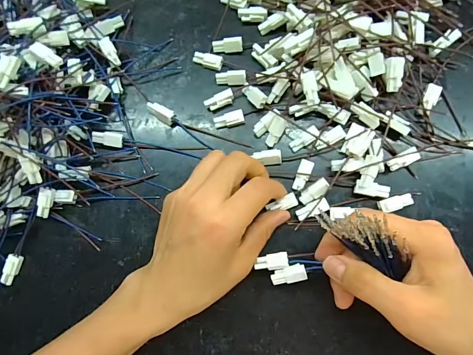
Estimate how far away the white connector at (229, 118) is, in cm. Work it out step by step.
Edge pixels: (213, 123), (244, 116)
Real span ~ 2.6 cm
Span in the image = sqrt((244 - 213)**2 + (123 - 116)**2) = 32 px
Focal length ~ 340 px
Depth = focal length * real span / span in the image = 340 * 2.6 / 32 = 27.6 cm
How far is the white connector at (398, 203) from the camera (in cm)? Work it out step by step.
Edge pixels: (378, 209), (412, 196)
Real span ~ 2.7 cm
Span in the image = sqrt((412 - 378)**2 + (209 - 196)**2) = 36 px
Depth = focal length * real span / span in the image = 340 * 2.7 / 36 = 25.5 cm
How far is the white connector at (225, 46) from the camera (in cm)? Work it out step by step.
Edge pixels: (211, 46), (243, 44)
Real span ~ 2.7 cm
Span in the image = sqrt((243 - 211)**2 + (46 - 44)**2) = 32 px
Depth = focal length * real span / span in the image = 340 * 2.7 / 32 = 28.7 cm
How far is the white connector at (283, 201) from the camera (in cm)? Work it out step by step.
Edge pixels: (267, 210), (295, 195)
Real span ~ 2.5 cm
Span in the image = sqrt((295 - 267)**2 + (210 - 195)**2) = 32 px
Depth = focal length * real span / span in the image = 340 * 2.5 / 32 = 26.6 cm
